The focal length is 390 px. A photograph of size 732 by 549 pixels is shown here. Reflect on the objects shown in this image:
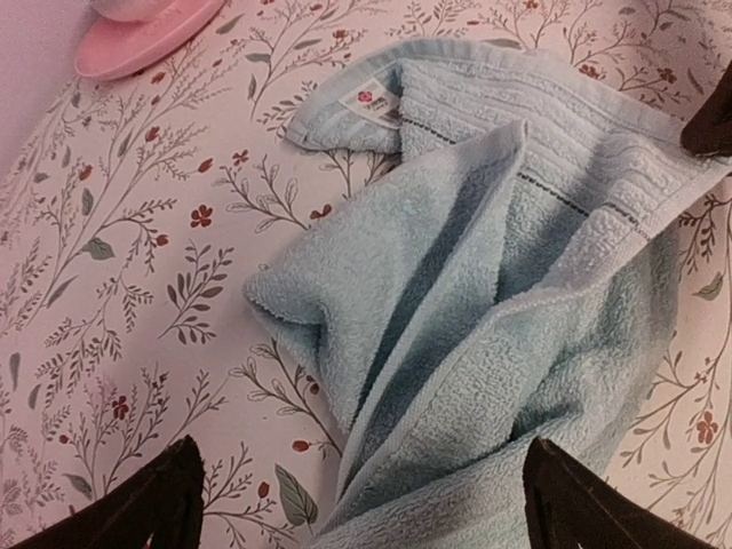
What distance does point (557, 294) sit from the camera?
12.0cm

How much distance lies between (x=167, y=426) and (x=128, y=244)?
0.12m

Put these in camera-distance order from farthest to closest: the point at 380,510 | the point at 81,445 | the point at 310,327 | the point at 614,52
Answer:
the point at 614,52
the point at 81,445
the point at 310,327
the point at 380,510

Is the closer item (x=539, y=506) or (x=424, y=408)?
(x=539, y=506)

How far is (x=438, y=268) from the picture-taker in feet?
0.55

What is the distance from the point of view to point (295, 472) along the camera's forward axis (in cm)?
16.8

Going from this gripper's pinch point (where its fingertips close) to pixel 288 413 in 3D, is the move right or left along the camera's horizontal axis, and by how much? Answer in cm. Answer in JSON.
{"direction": "left", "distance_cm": 3.6}

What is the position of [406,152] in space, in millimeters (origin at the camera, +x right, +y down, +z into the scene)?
(22, -58, 189)

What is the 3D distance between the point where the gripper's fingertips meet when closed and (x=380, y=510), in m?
0.05

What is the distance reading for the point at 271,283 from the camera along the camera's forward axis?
0.15 metres

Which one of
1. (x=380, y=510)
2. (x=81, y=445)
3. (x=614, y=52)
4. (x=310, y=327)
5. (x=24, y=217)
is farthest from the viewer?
(x=24, y=217)

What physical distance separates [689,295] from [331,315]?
18.8cm

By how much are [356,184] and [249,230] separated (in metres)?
0.07

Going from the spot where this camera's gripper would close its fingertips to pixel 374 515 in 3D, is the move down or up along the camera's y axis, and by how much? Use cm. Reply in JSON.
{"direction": "down", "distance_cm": 3.7}

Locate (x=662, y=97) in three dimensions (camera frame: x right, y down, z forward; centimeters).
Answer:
(21.2, -12.1, 20.1)

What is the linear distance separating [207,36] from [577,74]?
0.31 meters

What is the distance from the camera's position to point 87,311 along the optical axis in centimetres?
22.0

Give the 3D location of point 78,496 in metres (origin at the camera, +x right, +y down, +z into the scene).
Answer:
(-0.185, 0.148, 0.177)

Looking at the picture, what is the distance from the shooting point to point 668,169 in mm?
121

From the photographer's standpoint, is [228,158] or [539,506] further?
[228,158]

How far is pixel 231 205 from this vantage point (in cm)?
22.4

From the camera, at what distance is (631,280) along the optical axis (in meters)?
0.13

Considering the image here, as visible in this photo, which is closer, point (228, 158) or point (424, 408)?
point (424, 408)

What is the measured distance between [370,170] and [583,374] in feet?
0.50

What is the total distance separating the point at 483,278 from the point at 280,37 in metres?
0.26

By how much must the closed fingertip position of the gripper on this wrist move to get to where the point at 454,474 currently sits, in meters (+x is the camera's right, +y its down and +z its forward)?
(0.032, 0.021, 0.029)

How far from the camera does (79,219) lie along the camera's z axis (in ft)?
0.82
